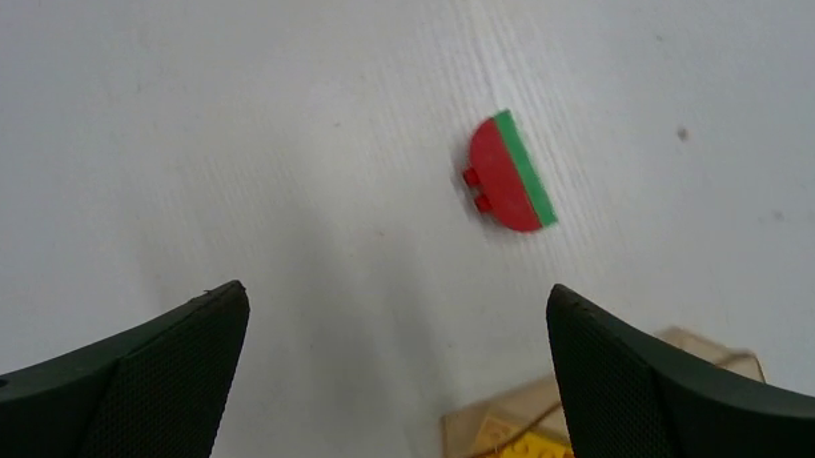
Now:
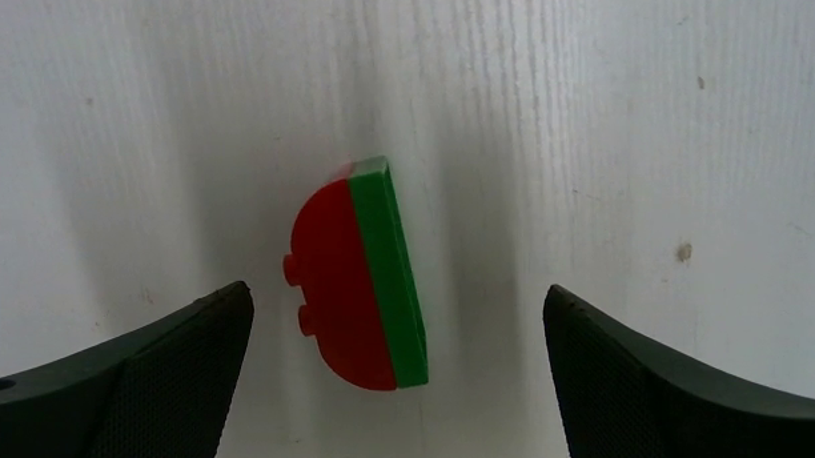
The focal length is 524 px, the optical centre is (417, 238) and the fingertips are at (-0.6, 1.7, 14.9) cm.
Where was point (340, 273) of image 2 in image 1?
[498, 170]
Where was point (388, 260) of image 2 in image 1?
[522, 155]
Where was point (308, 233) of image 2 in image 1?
[477, 153]
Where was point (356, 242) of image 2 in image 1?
[504, 150]
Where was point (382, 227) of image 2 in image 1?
[516, 137]
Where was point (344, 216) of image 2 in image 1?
[495, 137]
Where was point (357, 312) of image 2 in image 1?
[511, 189]
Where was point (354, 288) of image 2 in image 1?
[507, 176]
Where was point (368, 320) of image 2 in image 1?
[518, 192]
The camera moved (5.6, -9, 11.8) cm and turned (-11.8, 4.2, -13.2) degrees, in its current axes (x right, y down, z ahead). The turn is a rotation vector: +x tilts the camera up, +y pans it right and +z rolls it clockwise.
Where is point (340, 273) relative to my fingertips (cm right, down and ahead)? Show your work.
Match in image 1: (498, 170)
Lens distortion: small
Without the rotation = (498, 170) rotated by (11.8, -4.2, 13.2) degrees = (489, 75)
Shift in y = 75 - 273 = -198 px
Pixels from centre = 75 - 238 = -163 px
Depth = (focal length * move down - pixels from centre * move ahead) / shift = (524 * (-9) - (-163) * 11.8) / (-198) = (-4716 - (-1923.4)) / (-198) = -2792.6 / (-198) = 14.1 cm
Right of the camera = (x - centre x) * depth / focal length = (340 - 417) * 14.1 / 524 = -2.1 cm
Down from the camera = (y - centre y) * depth / focal length = (273 - 238) * 14.1 / 524 = 0.9 cm
From the fingertips = (right, down, depth) - fingertips = (-2.1, 0.9, 14.1) - (-0.6, 1.7, 14.9) = (-1.5, -0.8, -0.8) cm
Between the fingers? maybe
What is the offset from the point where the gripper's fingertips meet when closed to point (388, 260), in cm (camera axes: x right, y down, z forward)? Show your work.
Match in image 1: (522, 155)
Lens distortion: small
Without the rotation = (522, 155) rotated by (11.8, -4.2, 13.2) degrees = (516, 65)
Shift in y = 65 - 260 = -195 px
Pixels from centre = 65 - 238 = -173 px
Depth = (focal length * move down - pixels from centre * move ahead) / shift = (524 * (-9) - (-173) * 11.8) / (-195) = (-4716 - (-2041.4)) / (-195) = -2674.6 / (-195) = 13.7 cm
Right of the camera = (x - centre x) * depth / focal length = (388 - 417) * 13.7 / 524 = -0.8 cm
Down from the camera = (y - centre y) * depth / focal length = (260 - 238) * 13.7 / 524 = 0.6 cm
From the fingertips = (right, down, depth) - fingertips = (-0.8, 0.6, 13.7) - (-0.6, 1.7, 14.9) = (-0.2, -1.1, -1.2) cm
Between the fingers? maybe
